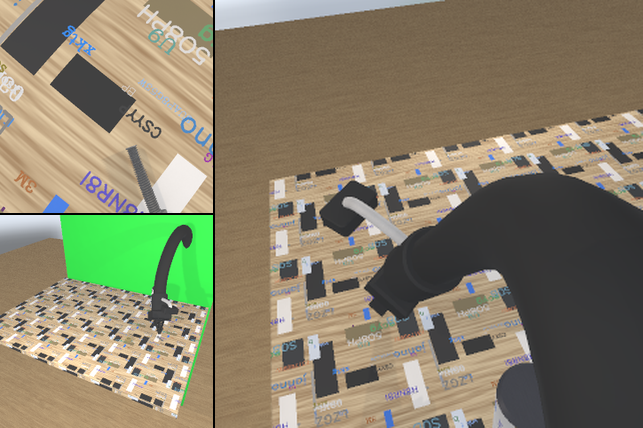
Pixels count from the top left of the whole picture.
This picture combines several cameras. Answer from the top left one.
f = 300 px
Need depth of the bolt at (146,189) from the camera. approximately 13.4cm
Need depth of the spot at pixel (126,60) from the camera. approximately 15.3cm
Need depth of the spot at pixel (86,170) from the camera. approximately 14.3cm
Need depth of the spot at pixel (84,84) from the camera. approximately 15.1cm
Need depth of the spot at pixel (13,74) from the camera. approximately 15.3cm
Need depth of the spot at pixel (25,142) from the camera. approximately 14.6cm
